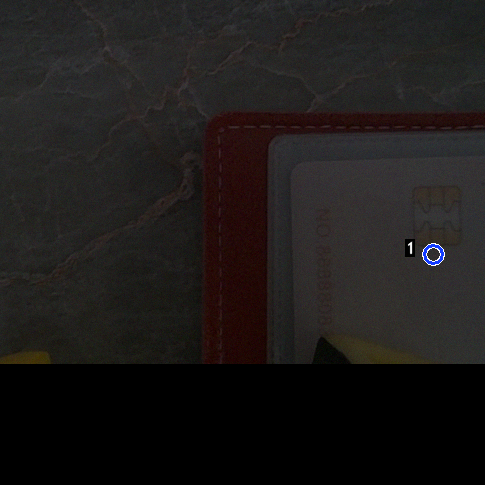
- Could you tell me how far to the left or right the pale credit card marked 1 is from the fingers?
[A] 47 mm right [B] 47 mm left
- [A]
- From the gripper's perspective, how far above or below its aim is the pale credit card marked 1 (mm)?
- 20 mm up
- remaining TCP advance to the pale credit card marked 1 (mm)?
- 8 mm
